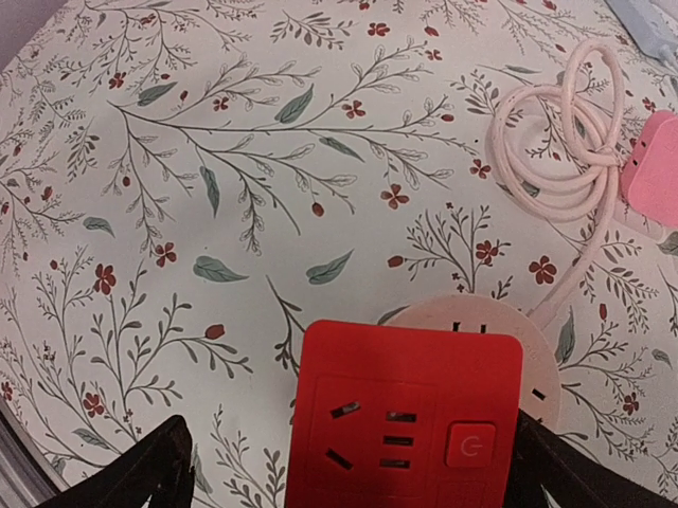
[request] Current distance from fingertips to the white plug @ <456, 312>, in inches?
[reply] 3.0 inches from the fingertips.
